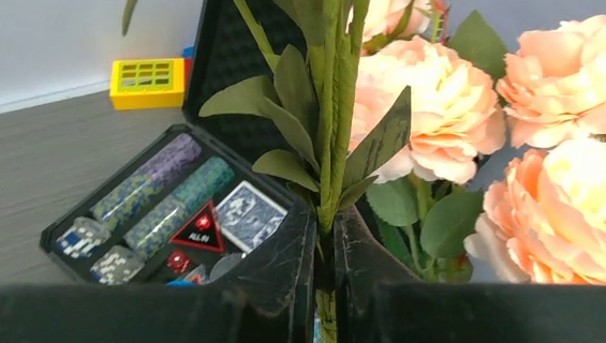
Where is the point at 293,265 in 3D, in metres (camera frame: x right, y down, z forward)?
(-0.002, 0.018, 0.091)

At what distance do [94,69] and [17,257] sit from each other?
27.5cm

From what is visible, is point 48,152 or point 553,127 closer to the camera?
point 553,127

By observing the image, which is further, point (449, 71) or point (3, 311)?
point (449, 71)

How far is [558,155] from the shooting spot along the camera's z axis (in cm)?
15.4

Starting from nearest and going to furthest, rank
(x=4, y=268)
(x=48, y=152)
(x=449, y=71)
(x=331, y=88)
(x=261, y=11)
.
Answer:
(x=331, y=88), (x=449, y=71), (x=261, y=11), (x=4, y=268), (x=48, y=152)

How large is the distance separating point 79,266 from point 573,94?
0.483 m

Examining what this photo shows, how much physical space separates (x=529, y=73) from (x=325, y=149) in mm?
99

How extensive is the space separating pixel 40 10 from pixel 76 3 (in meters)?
0.041

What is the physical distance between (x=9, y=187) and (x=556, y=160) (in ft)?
2.052

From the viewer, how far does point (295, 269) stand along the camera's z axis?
88 mm

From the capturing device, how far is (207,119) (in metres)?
0.590

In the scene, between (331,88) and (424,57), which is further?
(424,57)

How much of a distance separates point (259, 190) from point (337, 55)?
45.0cm

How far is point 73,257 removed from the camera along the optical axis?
1.628 ft

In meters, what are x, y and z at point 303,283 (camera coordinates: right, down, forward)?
(0.000, 0.019, 0.081)

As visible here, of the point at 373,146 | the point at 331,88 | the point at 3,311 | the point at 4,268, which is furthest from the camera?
the point at 4,268

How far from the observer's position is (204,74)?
56.5 cm

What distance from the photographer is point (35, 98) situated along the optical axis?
2.170ft

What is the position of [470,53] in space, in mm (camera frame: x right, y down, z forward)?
(77, -54, 205)

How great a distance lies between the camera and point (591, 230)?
131 millimetres

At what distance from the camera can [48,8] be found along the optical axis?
57.5cm

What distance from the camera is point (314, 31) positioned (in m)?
0.108
